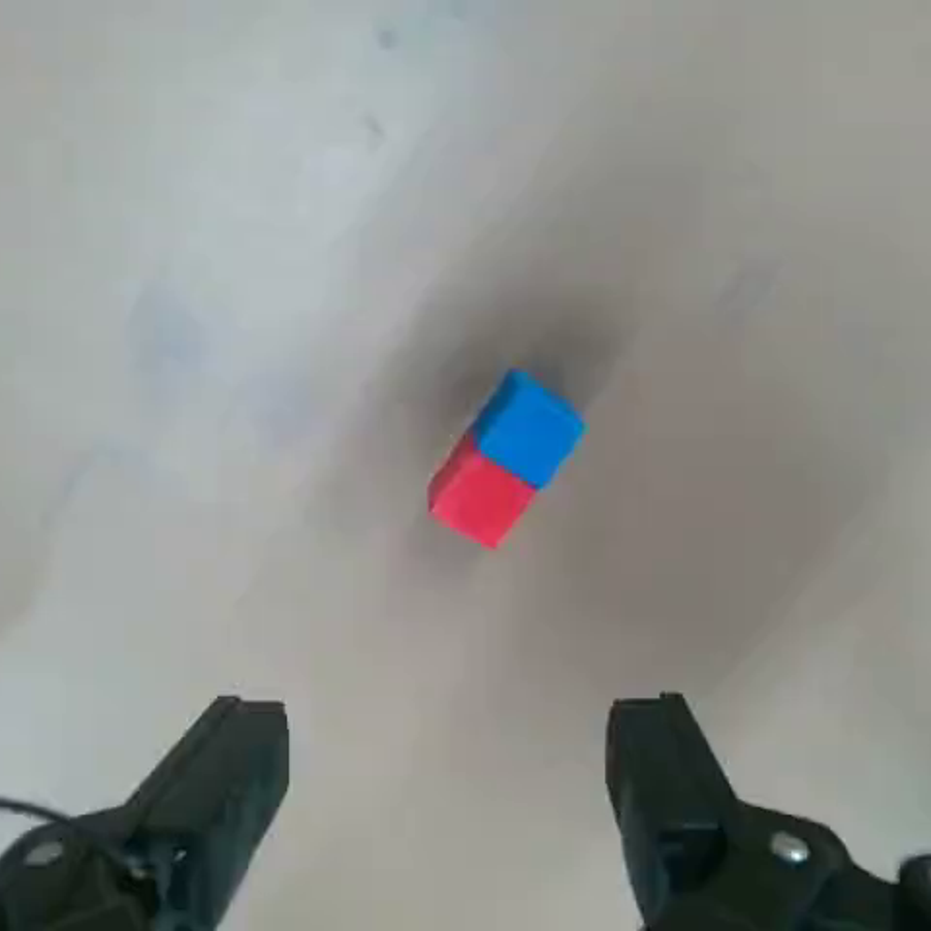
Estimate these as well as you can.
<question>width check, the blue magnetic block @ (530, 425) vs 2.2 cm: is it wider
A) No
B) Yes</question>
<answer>B) Yes</answer>
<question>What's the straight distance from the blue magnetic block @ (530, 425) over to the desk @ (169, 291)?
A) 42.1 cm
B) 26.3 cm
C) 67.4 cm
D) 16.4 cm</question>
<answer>D) 16.4 cm</answer>
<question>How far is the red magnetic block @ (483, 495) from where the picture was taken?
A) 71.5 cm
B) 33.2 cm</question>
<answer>B) 33.2 cm</answer>
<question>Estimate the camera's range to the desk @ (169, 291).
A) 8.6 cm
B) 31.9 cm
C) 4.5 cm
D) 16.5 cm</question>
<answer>B) 31.9 cm</answer>
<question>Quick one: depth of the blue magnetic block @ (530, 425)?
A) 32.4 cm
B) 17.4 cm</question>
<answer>A) 32.4 cm</answer>
